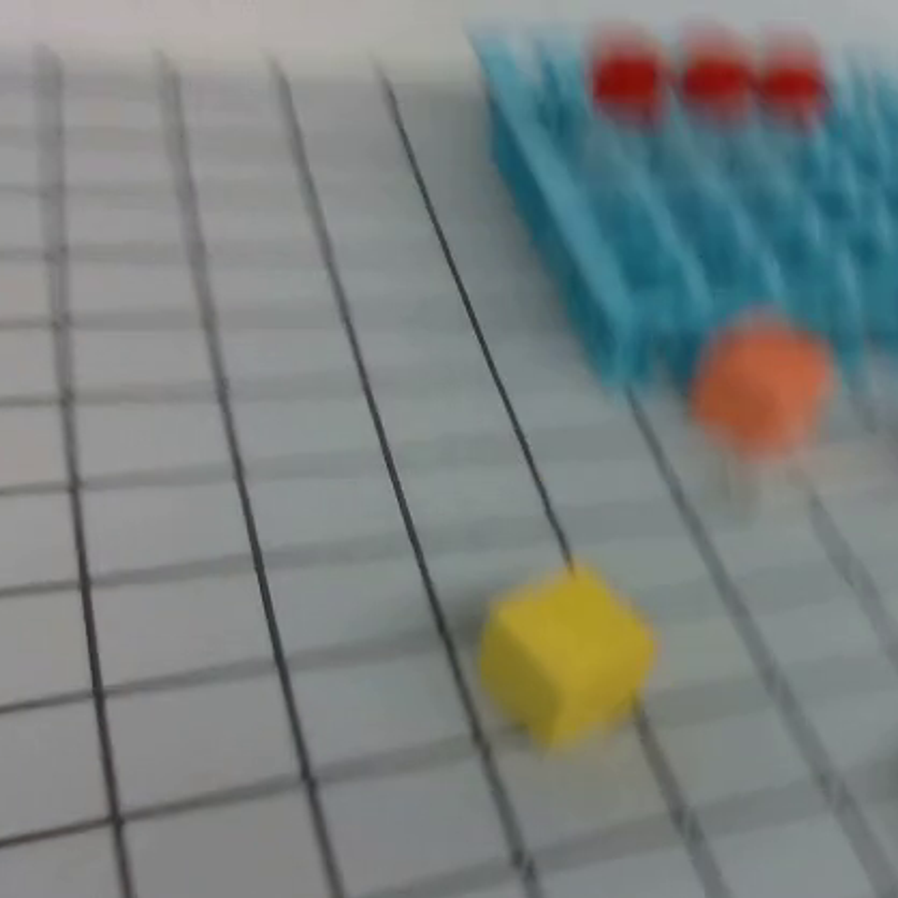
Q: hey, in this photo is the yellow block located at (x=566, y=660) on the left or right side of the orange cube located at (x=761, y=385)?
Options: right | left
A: left
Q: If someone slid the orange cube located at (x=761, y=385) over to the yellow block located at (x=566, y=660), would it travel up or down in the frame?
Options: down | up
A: down
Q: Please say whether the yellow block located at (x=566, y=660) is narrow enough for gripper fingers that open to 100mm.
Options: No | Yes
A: Yes
